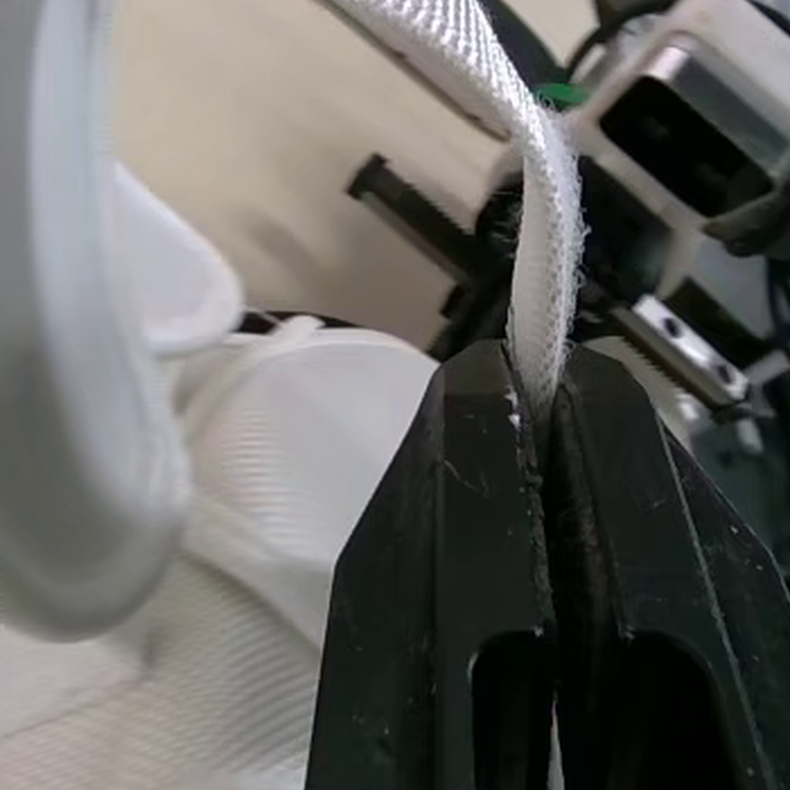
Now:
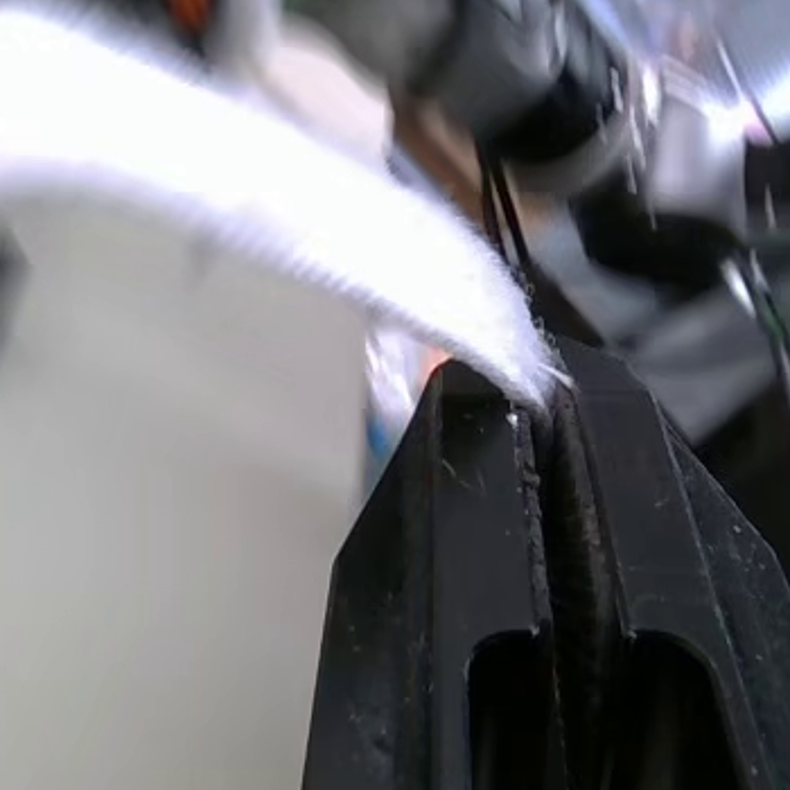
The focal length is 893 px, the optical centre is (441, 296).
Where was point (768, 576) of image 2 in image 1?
on the gripper
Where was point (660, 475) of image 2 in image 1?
on the gripper
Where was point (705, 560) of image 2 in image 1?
on the gripper
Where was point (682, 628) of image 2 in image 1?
on the gripper
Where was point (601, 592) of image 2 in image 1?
on the gripper
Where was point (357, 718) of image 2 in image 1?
on the gripper
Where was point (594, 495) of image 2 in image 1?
on the gripper
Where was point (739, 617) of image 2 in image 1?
on the gripper
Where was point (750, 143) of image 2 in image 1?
out of view
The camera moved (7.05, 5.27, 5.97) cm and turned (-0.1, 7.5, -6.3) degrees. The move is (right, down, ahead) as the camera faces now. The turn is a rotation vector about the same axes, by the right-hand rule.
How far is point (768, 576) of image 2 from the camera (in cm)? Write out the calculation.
In image 1: it moves with the camera, so can't triangulate
Estimated depth ≈ 6.4 cm
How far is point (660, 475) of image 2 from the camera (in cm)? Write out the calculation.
In image 1: it moves with the camera, so can't triangulate
Estimated depth ≈ 6.8 cm
